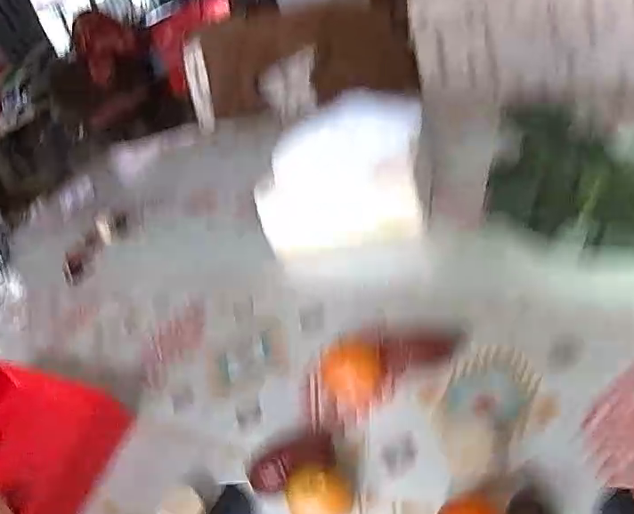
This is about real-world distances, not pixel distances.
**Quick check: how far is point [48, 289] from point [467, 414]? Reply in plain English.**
Measured in 3D, the distance from point [48, 289] to point [467, 414] is 600 mm.

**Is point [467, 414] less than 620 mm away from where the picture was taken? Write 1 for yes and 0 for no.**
1

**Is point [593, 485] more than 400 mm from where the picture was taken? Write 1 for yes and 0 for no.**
0

